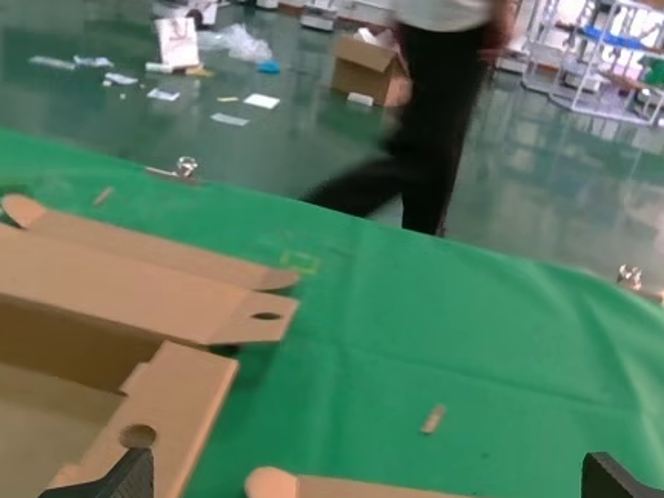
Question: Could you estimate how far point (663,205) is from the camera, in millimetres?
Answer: Approximately 3531 mm.

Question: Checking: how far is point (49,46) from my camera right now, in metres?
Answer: Approximately 3.749 m.

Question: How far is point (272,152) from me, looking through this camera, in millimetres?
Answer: Approximately 3062 mm.

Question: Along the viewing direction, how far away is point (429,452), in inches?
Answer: Approximately 17.1 in.

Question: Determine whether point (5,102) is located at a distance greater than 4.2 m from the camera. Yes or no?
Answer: No.

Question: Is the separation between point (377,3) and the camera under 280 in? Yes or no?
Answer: Yes.

